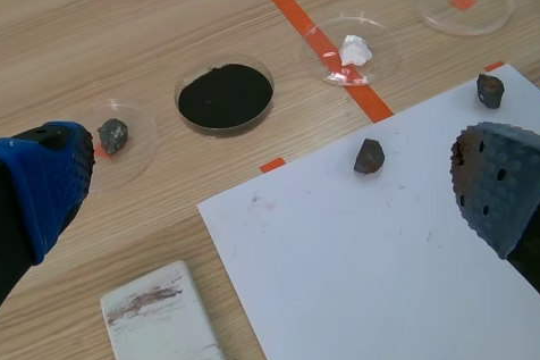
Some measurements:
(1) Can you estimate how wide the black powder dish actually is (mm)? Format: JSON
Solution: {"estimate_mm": 87}
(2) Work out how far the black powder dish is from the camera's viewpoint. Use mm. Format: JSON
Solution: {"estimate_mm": 402}
